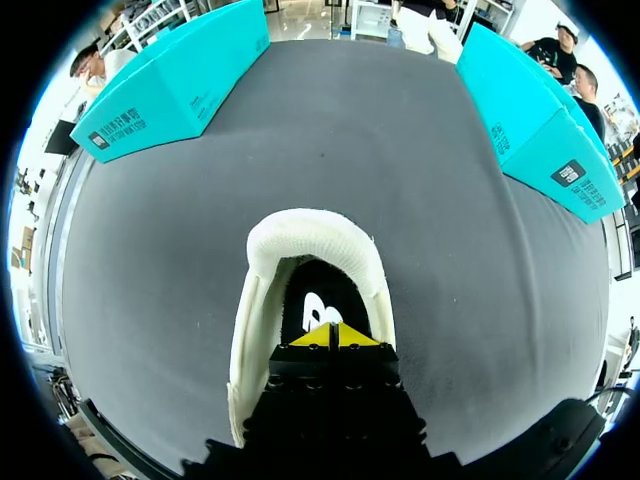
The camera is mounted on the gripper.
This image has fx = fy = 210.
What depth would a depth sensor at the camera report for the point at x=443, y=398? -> 14.4 centimetres
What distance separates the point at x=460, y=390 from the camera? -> 14.6 centimetres
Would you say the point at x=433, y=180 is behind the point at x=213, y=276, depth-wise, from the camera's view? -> yes
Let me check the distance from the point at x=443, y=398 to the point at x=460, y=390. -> 2.0 centimetres
